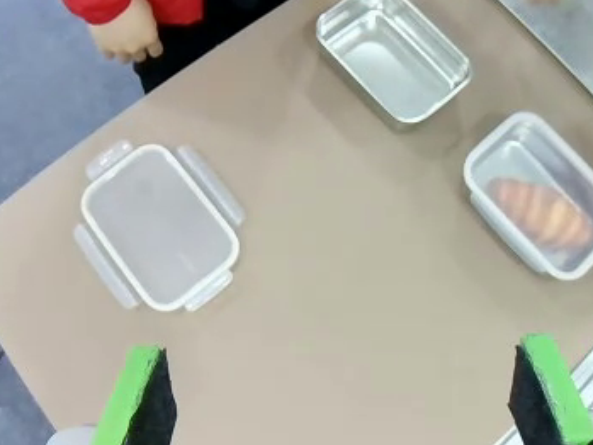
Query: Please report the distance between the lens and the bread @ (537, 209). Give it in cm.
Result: 70.4 centimeters
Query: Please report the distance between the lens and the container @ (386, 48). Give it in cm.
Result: 79.9 centimeters
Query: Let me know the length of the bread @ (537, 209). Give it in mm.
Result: 130 millimeters
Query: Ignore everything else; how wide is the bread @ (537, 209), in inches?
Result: 2.4 inches
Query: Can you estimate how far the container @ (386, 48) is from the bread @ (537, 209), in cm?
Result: 28.8 centimeters
